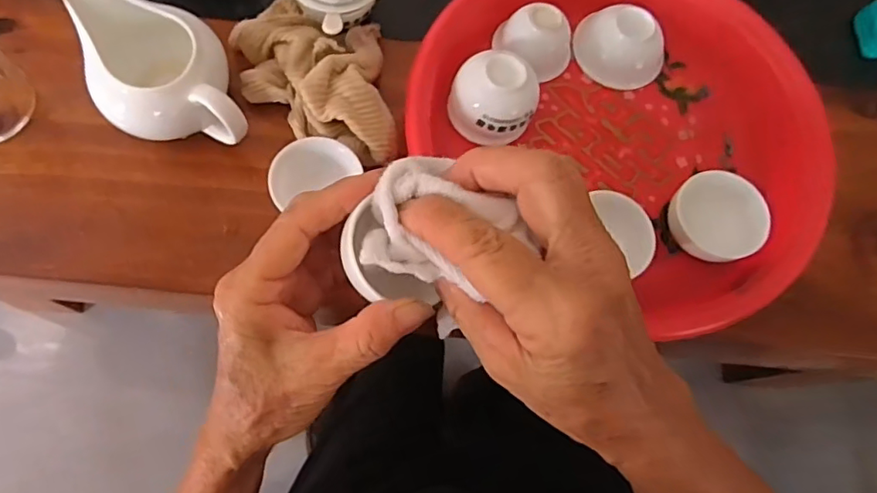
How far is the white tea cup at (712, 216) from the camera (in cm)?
33.8
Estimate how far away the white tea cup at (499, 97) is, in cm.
35.1
